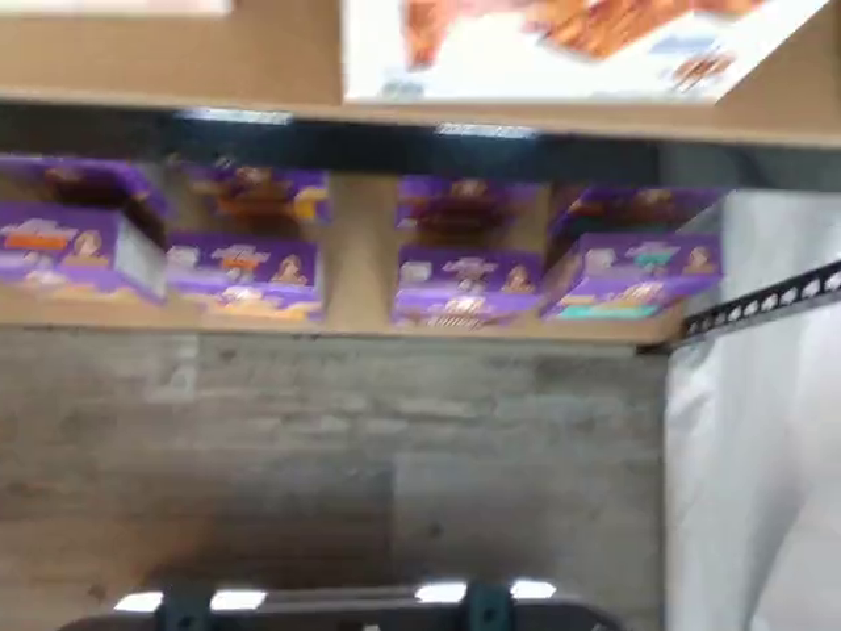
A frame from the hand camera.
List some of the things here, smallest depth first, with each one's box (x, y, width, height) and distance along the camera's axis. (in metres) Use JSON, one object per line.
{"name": "white food box", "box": [343, 0, 486, 104], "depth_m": 0.252}
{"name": "purple snack box", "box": [0, 202, 166, 100], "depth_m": 0.715}
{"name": "purple snack box", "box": [167, 233, 155, 88], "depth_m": 0.729}
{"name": "purple snack box", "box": [393, 246, 148, 83], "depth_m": 0.745}
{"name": "purple snack box", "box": [541, 233, 182, 86], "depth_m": 0.760}
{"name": "purple snack box", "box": [0, 155, 173, 65], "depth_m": 0.804}
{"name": "purple snack box", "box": [183, 164, 148, 61], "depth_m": 0.832}
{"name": "purple snack box", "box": [396, 175, 141, 54], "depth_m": 0.845}
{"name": "purple snack box", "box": [549, 187, 178, 51], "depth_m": 0.868}

